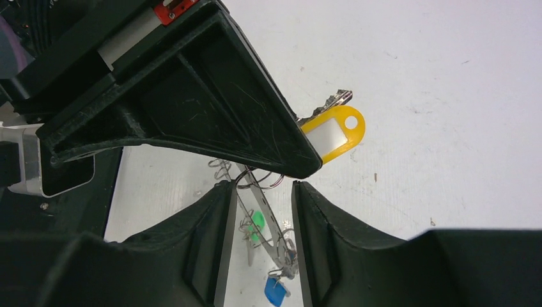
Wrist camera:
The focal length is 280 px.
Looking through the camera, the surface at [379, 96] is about 416 millimetres away.
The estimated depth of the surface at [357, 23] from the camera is 456 millimetres.
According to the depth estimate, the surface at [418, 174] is 381 millimetres from the camera.
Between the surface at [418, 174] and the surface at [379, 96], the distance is 126 millimetres.
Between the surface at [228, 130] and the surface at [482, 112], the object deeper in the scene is the surface at [482, 112].
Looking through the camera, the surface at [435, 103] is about 416 millimetres away.
